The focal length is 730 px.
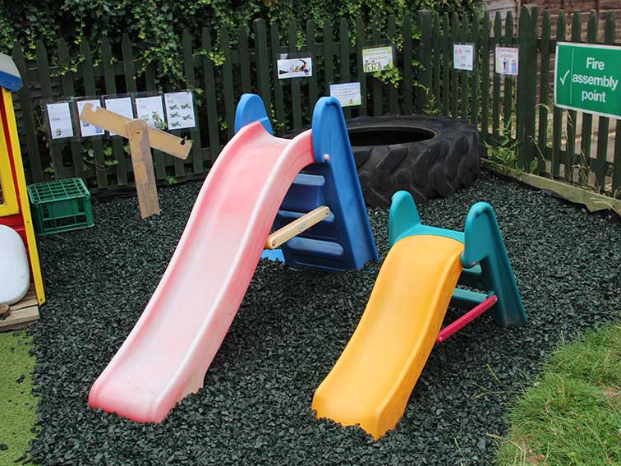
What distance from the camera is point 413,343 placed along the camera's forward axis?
343cm

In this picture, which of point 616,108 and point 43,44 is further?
point 43,44

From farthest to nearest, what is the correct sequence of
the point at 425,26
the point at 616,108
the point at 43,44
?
the point at 425,26 > the point at 43,44 > the point at 616,108

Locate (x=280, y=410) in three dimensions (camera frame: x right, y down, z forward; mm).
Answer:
(-142, 842, 3453)

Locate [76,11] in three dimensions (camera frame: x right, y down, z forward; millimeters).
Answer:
(-2147, -2039, 6721)

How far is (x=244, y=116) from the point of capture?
15.0 feet

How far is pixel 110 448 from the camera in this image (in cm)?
325

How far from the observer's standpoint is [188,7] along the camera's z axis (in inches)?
281

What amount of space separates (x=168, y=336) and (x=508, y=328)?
6.09 feet

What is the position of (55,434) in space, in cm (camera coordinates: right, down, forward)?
(-118, 93, 339)

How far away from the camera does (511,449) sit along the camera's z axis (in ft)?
10.1

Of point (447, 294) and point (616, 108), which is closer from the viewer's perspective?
point (447, 294)

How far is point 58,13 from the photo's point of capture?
267 inches

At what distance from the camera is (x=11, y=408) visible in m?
3.73

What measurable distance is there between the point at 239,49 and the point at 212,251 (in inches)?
144

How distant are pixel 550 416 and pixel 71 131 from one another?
5078 mm

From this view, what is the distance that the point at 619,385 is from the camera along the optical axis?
349 centimetres

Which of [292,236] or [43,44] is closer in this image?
[292,236]

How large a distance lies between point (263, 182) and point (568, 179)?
3.20 metres

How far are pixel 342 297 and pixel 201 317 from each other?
1020 millimetres

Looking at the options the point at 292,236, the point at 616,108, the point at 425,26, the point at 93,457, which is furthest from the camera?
the point at 425,26

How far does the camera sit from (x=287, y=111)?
311 inches

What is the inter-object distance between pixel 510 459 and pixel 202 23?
5.65 meters
